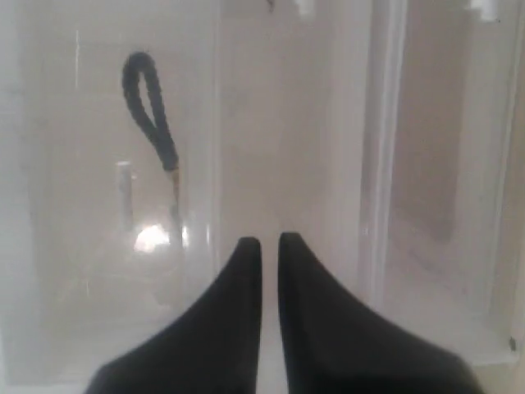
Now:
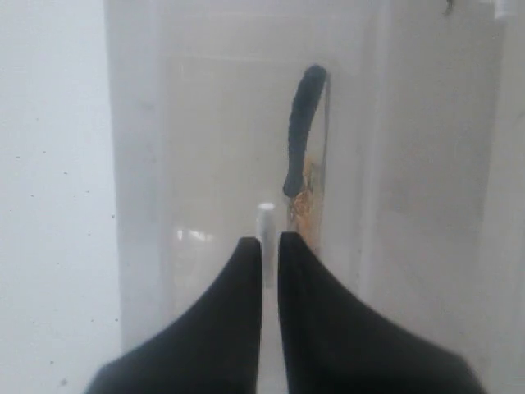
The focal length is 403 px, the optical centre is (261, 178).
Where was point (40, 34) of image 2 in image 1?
out of view
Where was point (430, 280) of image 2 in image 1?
[274, 224]
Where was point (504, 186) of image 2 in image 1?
[322, 143]
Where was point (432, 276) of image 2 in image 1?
[275, 221]
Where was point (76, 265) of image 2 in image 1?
out of view
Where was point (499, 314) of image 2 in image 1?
[329, 248]
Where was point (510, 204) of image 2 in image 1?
[328, 157]
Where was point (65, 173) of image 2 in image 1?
out of view
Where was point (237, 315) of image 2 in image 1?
on the gripper
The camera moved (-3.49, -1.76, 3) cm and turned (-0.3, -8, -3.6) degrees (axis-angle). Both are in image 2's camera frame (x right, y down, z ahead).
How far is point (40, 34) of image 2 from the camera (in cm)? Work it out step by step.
Match in image 1: out of view, so can't triangulate
Estimated depth ≈ 35.5 cm
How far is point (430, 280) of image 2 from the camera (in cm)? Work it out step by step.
Match in image 1: (274, 224)
Lens distortion: small
Without the rotation = (274, 224) rotated by (0.3, 8, 3.6) degrees = (328, 225)
Disparity in x = 328 − 430 = -102 px
Pixels from centre = 328 − 261 = 67 px
Depth = (focal length × move right − pixels from centre × move ahead) ÷ disparity = (403 × (-3.49) − 67 × 3) ÷ (-102) = (-1406.47 − 201) ÷ (-102) = -1607.47 ÷ (-102) = 15.8 cm
